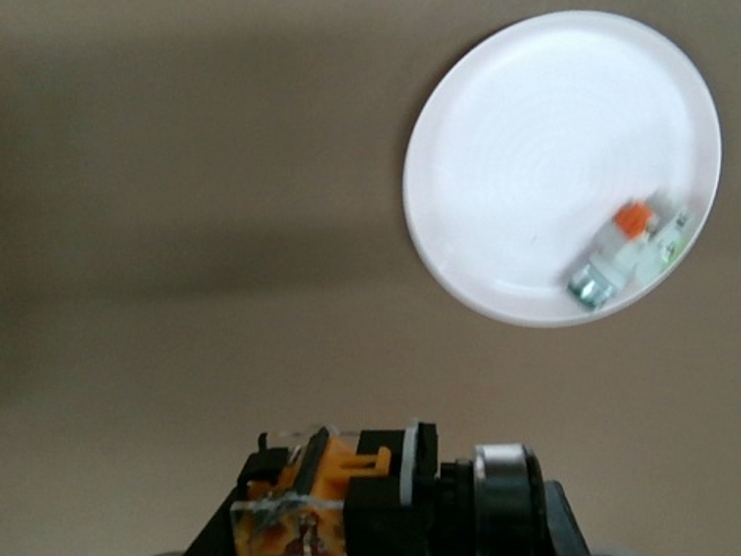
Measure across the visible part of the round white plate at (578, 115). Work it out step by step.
Physical span ≈ 18.8 cm
Edges: (445, 286), (681, 50)
Apparent span = √((681 - 445)² + (286 - 50)²) = 334 px
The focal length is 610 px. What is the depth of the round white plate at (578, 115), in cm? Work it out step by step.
Depth = focal length · physical span / apparent span = 610 · 18.8 / 334 = 34.3 cm
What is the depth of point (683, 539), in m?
0.51
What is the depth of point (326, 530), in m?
0.12
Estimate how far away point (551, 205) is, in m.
0.37
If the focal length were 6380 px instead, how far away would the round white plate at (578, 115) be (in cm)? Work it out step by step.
Depth = focal length · physical span / apparent span = 6380 · 18.8 / 334 = 359.1 cm
